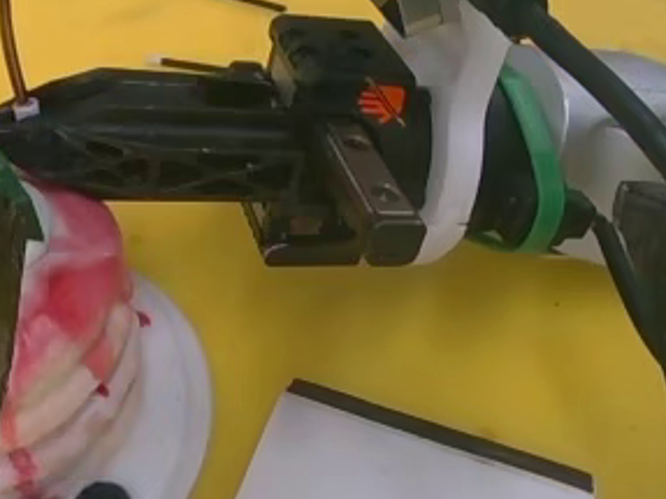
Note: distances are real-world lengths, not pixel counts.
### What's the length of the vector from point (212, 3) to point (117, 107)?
About 7.8 in

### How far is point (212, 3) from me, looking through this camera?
About 15.8 in

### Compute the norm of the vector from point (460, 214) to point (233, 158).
About 2.3 in

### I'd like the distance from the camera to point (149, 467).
About 9.4 in

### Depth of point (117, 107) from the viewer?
About 8.6 in

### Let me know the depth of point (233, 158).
About 8.7 in

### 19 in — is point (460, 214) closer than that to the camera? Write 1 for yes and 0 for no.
1

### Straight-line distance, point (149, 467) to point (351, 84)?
About 4.3 in

